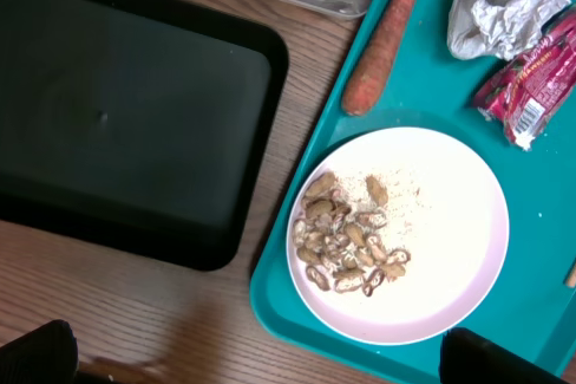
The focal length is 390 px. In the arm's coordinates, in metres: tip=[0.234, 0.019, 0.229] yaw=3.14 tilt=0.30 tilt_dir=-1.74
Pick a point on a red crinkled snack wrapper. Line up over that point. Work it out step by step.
Red crinkled snack wrapper: pixel (524, 92)
Spot straight below the gripper: (244, 205)
Error right in the picture ~ 0.214 m
Error up in the picture ~ 0.090 m
Picture right, in the arm's axes = (cos(yaw), sin(yaw)) = (cos(3.14), sin(3.14)) = (-1.000, 0.002)
Picture up, in the arm's axes = (-sin(yaw), cos(yaw)) = (-0.002, -1.000)
Move = error right * picture right + error up * picture up = 0.214 * (-1.000, 0.002) + 0.090 * (-0.002, -1.000) = (-0.214, -0.090) m
Goal = tip + move = (0.234, 0.019) + (-0.214, -0.090) = (0.020, -0.071) m
Length of the move = sqrt((-0.214)**2 + (-0.090)**2) = 0.232 m
Lined up already (within 0.02 m)? 0.232 >= 0.02, so no
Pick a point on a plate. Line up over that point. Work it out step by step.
Plate: pixel (445, 209)
Spot straight below the gripper: (244, 205)
Error right in the picture ~ 0.172 m
Error up in the picture ~ -0.004 m
Picture right, in the arm's axes = (cos(yaw), sin(yaw)) = (cos(3.14), sin(3.14)) = (-1.000, 0.002)
Picture up, in the arm's axes = (-sin(yaw), cos(yaw)) = (-0.002, -1.000)
Move = error right * picture right + error up * picture up = 0.172 * (-1.000, 0.002) + (-0.004) * (-0.002, -1.000) = (-0.172, 0.004) m
Goal = tip + move = (0.234, 0.019) + (-0.172, 0.004) = (0.062, 0.023) m
Length of the move = sqrt((-0.172)**2 + 0.004**2) = 0.172 m
Lined up already (within 0.02 m)? 0.172 >= 0.02, so no
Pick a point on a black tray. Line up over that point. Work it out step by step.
Black tray: pixel (82, 103)
Spot straight below the gripper: (244, 205)
Error right in the picture ~ -0.130 m
Error up in the picture ~ 0.082 m
Picture right, in the arm's axes = (cos(yaw), sin(yaw)) = (cos(3.14), sin(3.14)) = (-1.000, 0.002)
Picture up, in the arm's axes = (-sin(yaw), cos(yaw)) = (-0.002, -1.000)
Move = error right * picture right + error up * picture up = -0.130 * (-1.000, 0.002) + 0.082 * (-0.002, -1.000) = (0.130, -0.082) m
Goal = tip + move = (0.234, 0.019) + (0.130, -0.082) = (0.364, -0.063) m
Length of the move = sqrt(0.130**2 + (-0.082)**2) = 0.154 m
Lined up already (within 0.02 m)? 0.154 >= 0.02, so no
